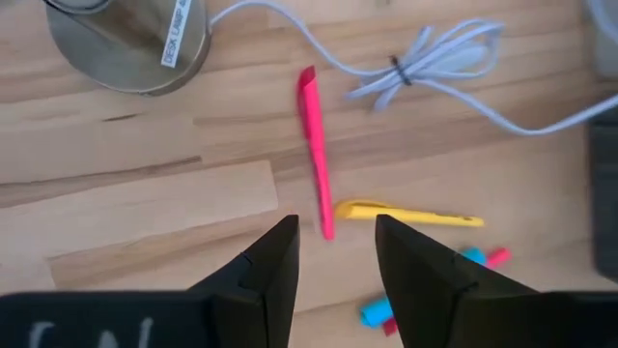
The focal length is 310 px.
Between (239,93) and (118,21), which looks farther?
(239,93)

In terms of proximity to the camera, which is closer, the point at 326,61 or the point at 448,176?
the point at 326,61

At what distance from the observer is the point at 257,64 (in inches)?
9.35

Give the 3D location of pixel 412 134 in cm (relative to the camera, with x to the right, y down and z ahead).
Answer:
(8.6, -3.6, 26.6)

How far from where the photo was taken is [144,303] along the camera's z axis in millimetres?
35

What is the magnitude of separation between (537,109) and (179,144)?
0.312 metres

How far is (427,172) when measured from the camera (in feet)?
0.894

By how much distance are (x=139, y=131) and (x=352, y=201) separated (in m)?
0.173

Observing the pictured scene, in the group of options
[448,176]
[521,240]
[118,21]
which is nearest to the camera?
[118,21]

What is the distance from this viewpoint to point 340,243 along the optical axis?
0.267 metres

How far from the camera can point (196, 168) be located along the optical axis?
0.785ft

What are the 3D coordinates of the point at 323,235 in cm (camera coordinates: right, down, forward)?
(1.0, 4.9, 26.3)

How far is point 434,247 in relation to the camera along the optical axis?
3.08 inches

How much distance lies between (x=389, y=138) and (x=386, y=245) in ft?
0.601

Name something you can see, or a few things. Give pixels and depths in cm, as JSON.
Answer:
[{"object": "red marker", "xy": [316, 150], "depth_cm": 24.4}]

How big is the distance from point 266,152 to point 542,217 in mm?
270

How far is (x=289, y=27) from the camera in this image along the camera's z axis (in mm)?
238

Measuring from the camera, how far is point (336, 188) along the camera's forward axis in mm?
260
